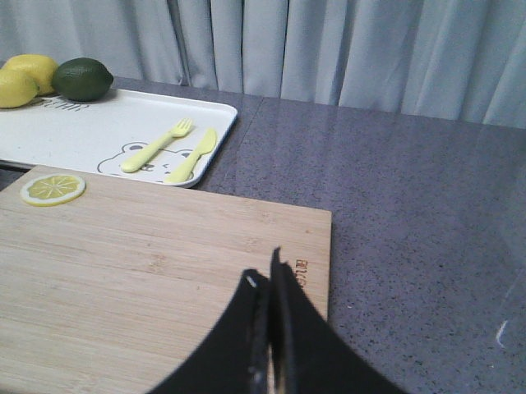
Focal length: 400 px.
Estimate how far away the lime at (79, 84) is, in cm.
62.2
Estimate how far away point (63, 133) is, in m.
0.555
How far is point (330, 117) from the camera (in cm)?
69.7
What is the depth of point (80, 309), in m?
0.293
